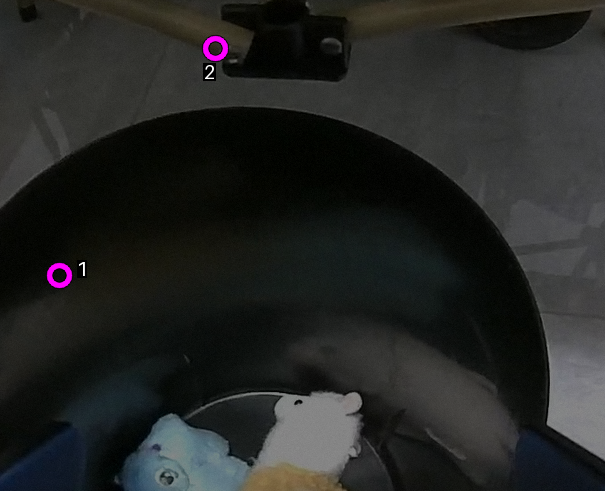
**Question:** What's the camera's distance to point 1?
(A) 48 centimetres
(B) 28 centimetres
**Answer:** (B)

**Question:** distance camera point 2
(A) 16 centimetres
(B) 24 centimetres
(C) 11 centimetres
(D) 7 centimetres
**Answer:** (B)

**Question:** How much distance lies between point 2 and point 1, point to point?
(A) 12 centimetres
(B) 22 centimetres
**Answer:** (A)

